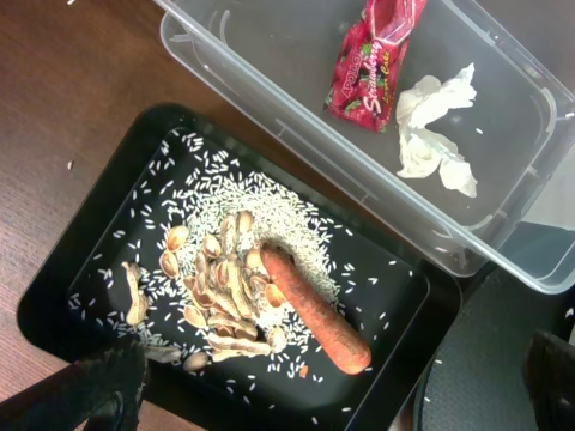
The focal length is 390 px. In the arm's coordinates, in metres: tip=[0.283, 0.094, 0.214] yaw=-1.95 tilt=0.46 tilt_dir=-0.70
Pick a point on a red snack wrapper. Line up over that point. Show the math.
Red snack wrapper: pixel (368, 66)
Spot straight below the gripper: (294, 251)
Error right in the image ≈ 0.054 m
Error up in the image ≈ 0.143 m
Image right, in the arm's axes = (cos(yaw), sin(yaw)) = (cos(-1.95), sin(-1.95)) = (-0.370, -0.929)
Image up, in the arm's axes = (-sin(yaw), cos(yaw)) = (0.929, -0.370)
Move = error right × image right + error up × image up = 0.054 × (-0.370, -0.929) + 0.143 × (0.929, -0.370) = (0.113, -0.103) m
Goal = tip + move = (0.283, 0.094) + (0.113, -0.103) = (0.396, -0.009) m
Distance to move = √(0.113² + (-0.103)²) = 0.153 m
Lined up before moving (within 0.02 m)? 0.153 ≥ 0.02, so no
